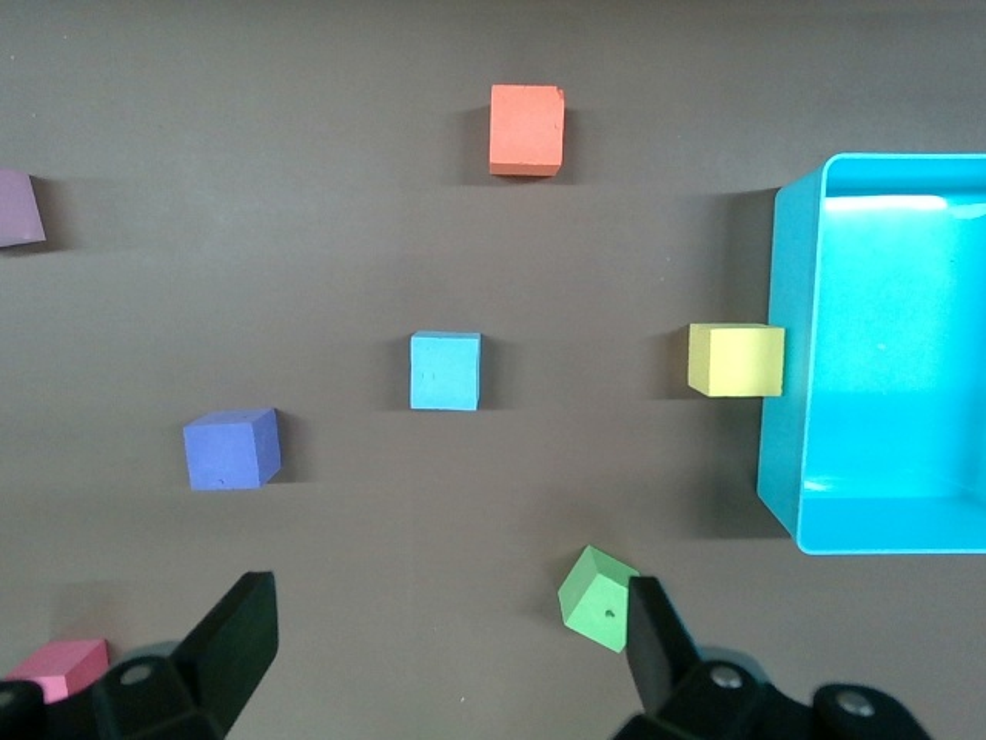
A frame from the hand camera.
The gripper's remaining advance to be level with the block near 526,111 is 34.3 cm.
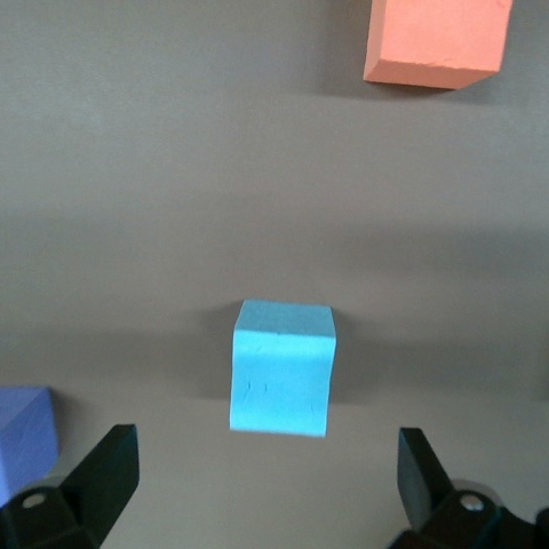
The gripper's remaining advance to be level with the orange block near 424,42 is 6.6 cm.
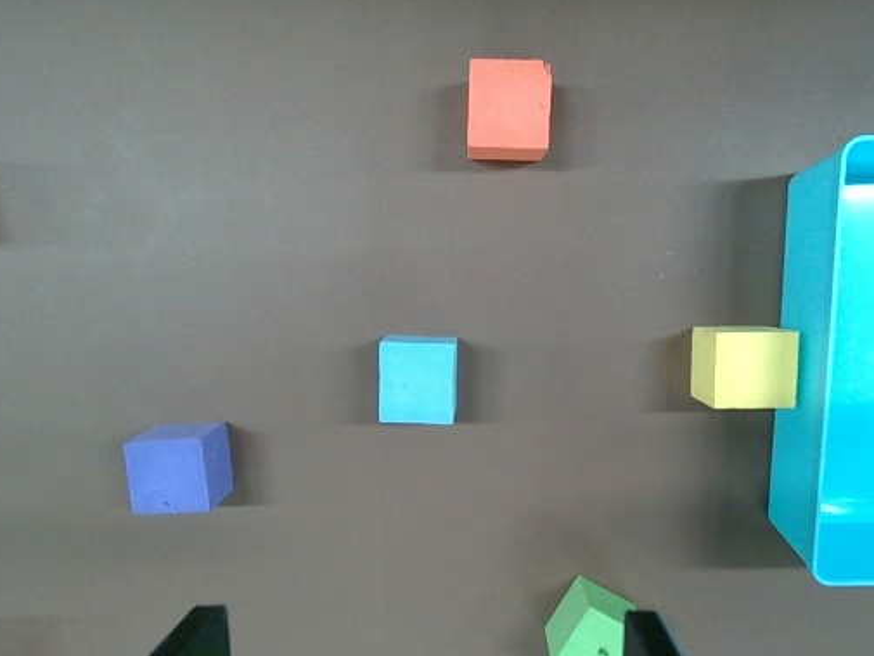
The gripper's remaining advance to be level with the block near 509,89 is 34.3 cm.
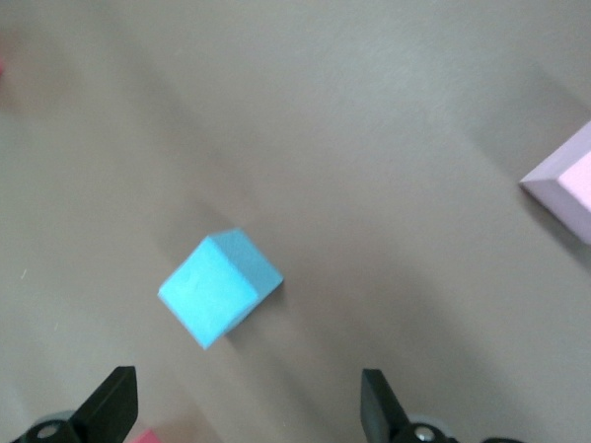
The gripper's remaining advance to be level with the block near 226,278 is 11.3 cm.
